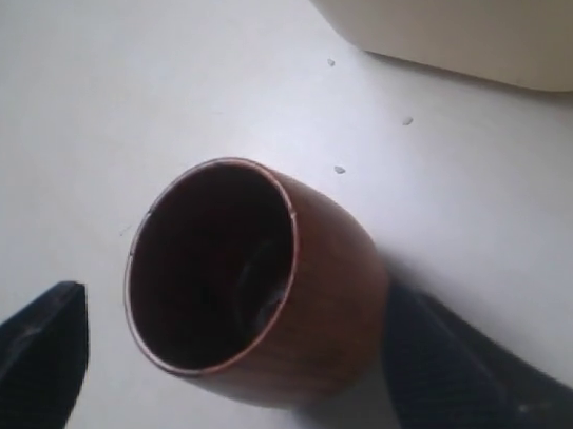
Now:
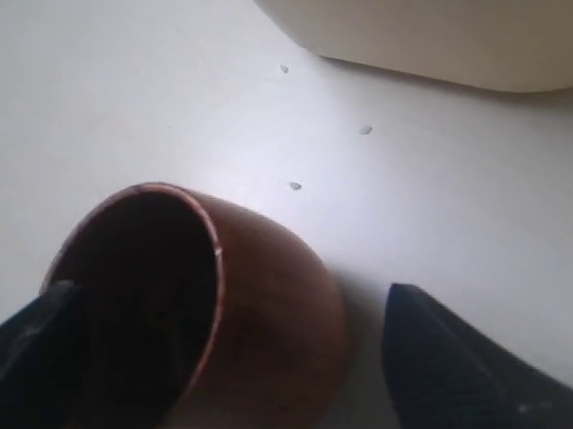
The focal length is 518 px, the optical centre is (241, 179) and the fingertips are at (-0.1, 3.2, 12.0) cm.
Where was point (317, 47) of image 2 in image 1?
[364, 44]
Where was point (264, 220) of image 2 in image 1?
[323, 196]
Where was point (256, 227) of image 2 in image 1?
[320, 200]
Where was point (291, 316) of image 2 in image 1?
[349, 276]
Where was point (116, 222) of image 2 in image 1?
[195, 192]
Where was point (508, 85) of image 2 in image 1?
[541, 85]
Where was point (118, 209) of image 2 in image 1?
[200, 179]
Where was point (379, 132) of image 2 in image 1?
[419, 123]
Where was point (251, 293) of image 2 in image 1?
[321, 252]
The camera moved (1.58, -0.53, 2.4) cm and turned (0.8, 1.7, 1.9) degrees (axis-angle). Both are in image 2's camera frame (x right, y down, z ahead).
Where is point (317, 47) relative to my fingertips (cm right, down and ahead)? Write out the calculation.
Match in image 1: (364, 44)
Lens distortion: small
Corrected for the turn = (364, 44) rotated by (-0.8, -1.7, -1.9) degrees = (343, 49)
Shift in x = 343 - 317 = 26 px
Pixels from centre = 343 - 241 = 102 px
Depth = (focal length × move right - pixels from centre × move ahead) / shift = (518 × 1.58 - 102 × 2.4) / 26 = (818.44 - 244.8) / 26 = 573.64 / 26 = 22.1 cm
Right of the camera = (x - centre x) × depth / focal length = (317 - 241) × 22.1 / 518 = 3.2 cm
Down from the camera = (y - centre y) × depth / focal length = (47 - 179) × 22.1 / 518 = -5.6 cm
Offset = (right, down, depth) - fingertips = (3.2, -5.6, 22.1) - (-0.1, 3.2, 12.0) = (3.3, -8.8, 10.1) cm
Between the fingers? no
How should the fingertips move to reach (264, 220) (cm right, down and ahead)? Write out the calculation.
Match in image 1: (323, 196)
Lens distortion: small
Corrected for the turn = (323, 196) rotated by (-0.8, -1.7, -1.9) degrees = (308, 201)
Shift in x = 308 - 264 = 44 px
Pixels from centre = 308 - 241 = 67 px
Depth = (focal length × move right - pixels from centre × move ahead) / shift = (518 × 1.58 - 67 × 2.4) / 44 = (818.44 - 160.8) / 44 = 657.64 / 44 = 14.9 cm
Right of the camera = (x - centre x) × depth / focal length = (264 - 241) × 14.9 / 518 = 0.7 cm
Down from the camera = (y - centre y) × depth / focal length = (220 - 179) × 14.9 / 518 = 1.2 cm
Offset = (right, down, depth) - fingertips = (0.7, 1.2, 14.9) - (-0.1, 3.2, 12.0) = (0.8, -2.0, 2.9) cm
Between the fingers? no
